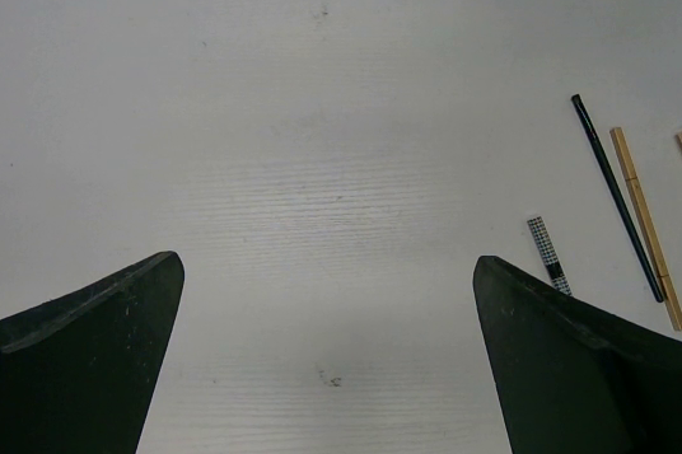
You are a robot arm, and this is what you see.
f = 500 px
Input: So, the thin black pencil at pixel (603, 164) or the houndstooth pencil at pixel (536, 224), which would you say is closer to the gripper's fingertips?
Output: houndstooth pencil
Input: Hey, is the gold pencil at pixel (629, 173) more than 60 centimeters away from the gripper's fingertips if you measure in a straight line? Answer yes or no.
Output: No.
